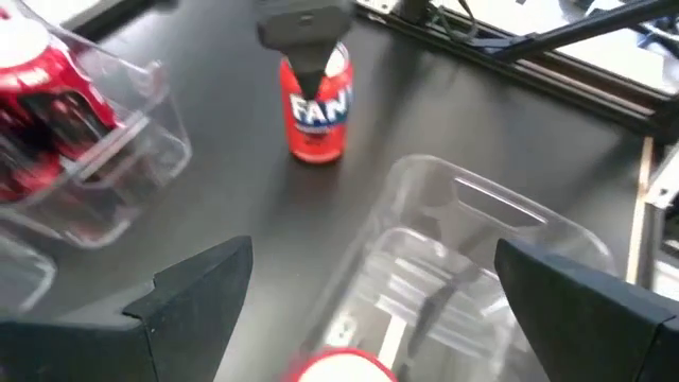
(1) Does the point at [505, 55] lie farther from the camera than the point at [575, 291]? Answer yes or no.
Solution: yes
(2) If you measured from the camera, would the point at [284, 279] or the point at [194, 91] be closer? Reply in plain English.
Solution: The point at [284, 279] is nearer.
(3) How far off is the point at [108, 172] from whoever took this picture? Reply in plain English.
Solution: Somewhere near 12.0 inches.
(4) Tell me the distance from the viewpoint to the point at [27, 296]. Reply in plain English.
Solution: Maybe 11.7 inches.
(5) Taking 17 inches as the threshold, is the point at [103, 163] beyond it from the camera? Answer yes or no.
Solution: no
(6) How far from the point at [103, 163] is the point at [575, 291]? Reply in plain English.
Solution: They're about 13.3 inches apart.
